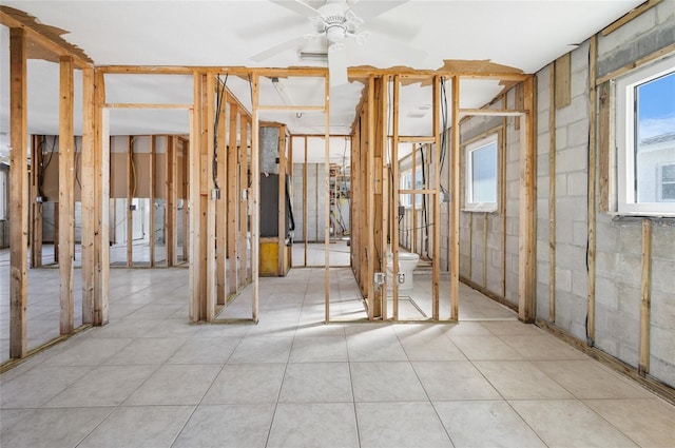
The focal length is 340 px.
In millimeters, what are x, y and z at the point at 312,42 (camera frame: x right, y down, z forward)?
(-199, -1457, 2760)

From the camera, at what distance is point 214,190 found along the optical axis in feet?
11.0

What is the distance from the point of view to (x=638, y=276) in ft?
7.43

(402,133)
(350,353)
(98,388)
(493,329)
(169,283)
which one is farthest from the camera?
(402,133)

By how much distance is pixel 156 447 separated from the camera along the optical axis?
162 centimetres

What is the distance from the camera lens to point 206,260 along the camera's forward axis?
3.50 m

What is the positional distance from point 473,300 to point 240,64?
3660mm

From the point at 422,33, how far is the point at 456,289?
7.60 ft

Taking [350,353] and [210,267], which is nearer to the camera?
[350,353]

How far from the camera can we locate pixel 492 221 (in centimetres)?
434

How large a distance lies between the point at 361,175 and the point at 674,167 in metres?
2.89

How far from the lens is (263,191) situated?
5723 mm

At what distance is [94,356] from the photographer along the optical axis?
8.64 ft

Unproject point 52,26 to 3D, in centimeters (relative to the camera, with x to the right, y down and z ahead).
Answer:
(-212, -147, 255)

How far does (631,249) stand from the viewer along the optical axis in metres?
2.31

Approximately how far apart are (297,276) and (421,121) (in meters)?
3.19

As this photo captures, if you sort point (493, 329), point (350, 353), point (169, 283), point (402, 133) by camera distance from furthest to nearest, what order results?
point (402, 133)
point (169, 283)
point (493, 329)
point (350, 353)

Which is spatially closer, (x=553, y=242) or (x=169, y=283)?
(x=553, y=242)

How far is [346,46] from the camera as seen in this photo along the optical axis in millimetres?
2309

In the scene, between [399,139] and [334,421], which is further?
[399,139]

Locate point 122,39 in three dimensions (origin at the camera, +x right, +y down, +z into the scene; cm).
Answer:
(-171, -147, 274)

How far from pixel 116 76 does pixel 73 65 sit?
0.52 m

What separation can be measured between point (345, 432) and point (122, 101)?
4.62 meters
